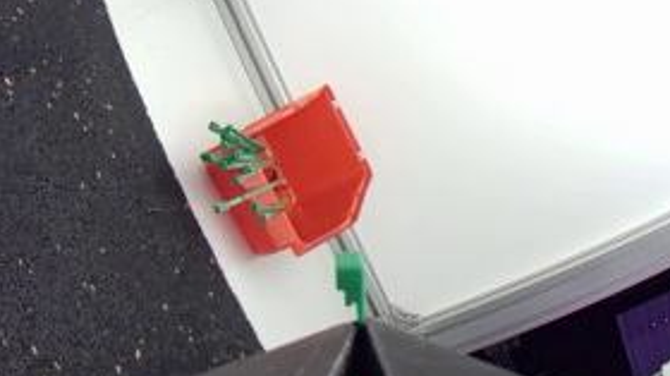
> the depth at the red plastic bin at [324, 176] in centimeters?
74.8 centimeters
